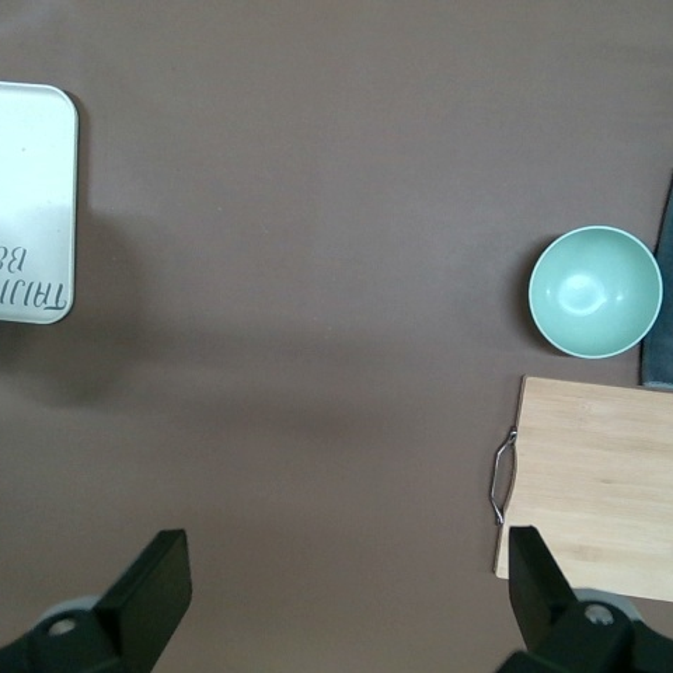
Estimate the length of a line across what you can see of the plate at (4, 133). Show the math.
Actual size ≈ 26.5 cm
Endpoints: (0, 319), (6, 83)
Size in pixels = √((6 - 0)² + (319 - 83)²) = 236 px
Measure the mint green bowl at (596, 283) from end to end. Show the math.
Actual size ≈ 13.1 cm
Endpoints: (529, 292), (662, 292)
Size in pixels = 662 - 529 = 133 px
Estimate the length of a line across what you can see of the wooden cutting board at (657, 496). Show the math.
Actual size ≈ 23.5 cm
Endpoints: (643, 596), (672, 393)
Size in pixels = √((672 - 643)² + (596 - 393)²) = 205 px
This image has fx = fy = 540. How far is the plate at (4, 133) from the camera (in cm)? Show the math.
Depth = focal length · actual size / size in pixels = 540 · 26.5 / 236 = 60.6 cm
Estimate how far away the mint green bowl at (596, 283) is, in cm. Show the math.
Depth = focal length · actual size / size in pixels = 540 · 13.1 / 133 = 53.2 cm
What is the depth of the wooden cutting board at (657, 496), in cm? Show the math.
Depth = focal length · actual size / size in pixels = 540 · 23.5 / 205 = 61.9 cm
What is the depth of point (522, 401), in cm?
60.1
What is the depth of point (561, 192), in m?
0.587
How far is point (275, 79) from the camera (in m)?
0.589
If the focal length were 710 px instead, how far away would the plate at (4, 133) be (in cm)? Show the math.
Depth = focal length · actual size / size in pixels = 710 · 26.5 / 236 = 79.7 cm
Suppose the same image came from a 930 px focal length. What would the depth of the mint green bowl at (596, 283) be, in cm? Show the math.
Depth = focal length · actual size / size in pixels = 930 · 13.1 / 133 = 91.6 cm
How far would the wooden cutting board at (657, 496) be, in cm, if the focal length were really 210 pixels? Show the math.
Depth = focal length · actual size / size in pixels = 210 · 23.5 / 205 = 24.1 cm
